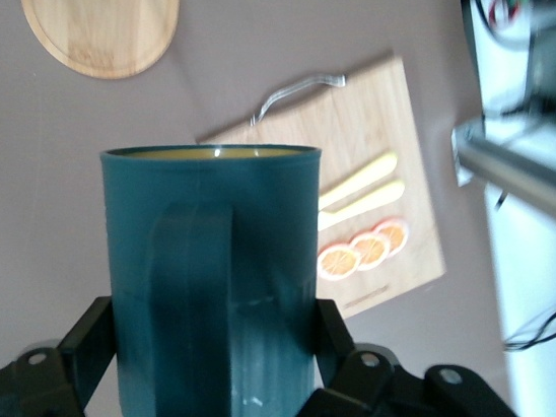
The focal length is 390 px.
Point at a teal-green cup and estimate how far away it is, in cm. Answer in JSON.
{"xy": [212, 224], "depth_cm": 9.9}
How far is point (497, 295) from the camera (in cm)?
62.7
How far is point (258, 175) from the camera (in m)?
0.106
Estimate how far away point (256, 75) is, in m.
0.416
